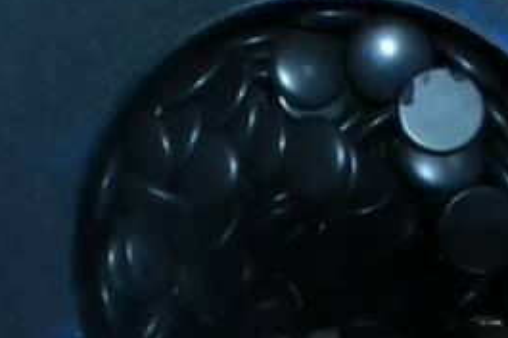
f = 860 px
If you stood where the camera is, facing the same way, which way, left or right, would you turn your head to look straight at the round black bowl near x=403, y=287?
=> right
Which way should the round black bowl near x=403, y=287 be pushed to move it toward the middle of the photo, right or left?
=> left
